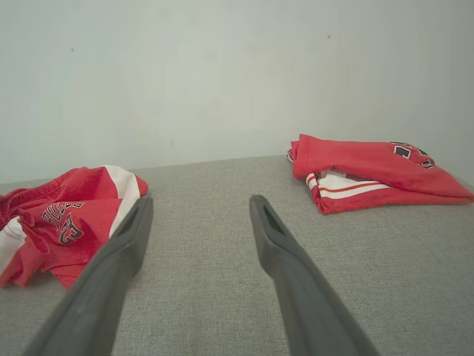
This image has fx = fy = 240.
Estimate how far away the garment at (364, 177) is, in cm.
29.4
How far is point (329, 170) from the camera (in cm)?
31.5
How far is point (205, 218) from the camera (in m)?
0.303
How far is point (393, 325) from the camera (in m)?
0.177
